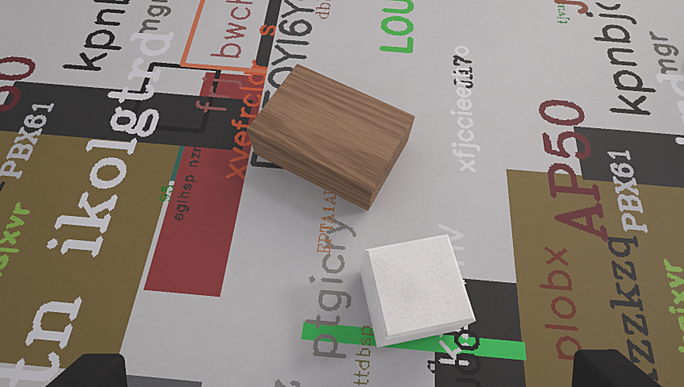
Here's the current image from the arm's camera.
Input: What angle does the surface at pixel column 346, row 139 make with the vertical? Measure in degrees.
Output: 90
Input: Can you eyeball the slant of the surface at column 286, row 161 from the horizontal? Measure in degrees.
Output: 90
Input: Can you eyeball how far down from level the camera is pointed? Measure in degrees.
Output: 65
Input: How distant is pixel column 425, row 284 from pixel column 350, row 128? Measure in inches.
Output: 2.6
